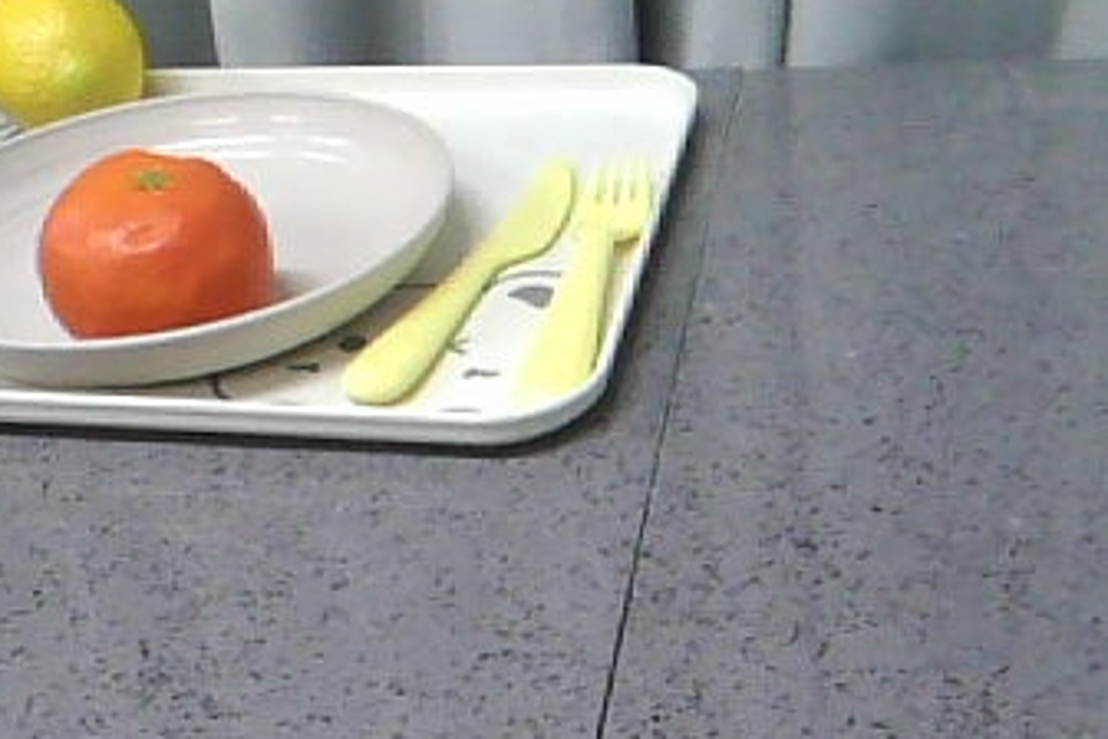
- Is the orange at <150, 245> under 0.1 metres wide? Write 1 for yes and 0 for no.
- 1
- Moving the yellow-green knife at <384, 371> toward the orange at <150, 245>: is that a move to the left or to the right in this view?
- left
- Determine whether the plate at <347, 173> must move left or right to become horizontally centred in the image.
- right
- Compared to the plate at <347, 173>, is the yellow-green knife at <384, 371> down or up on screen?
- down
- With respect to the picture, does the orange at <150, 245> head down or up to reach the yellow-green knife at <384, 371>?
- down
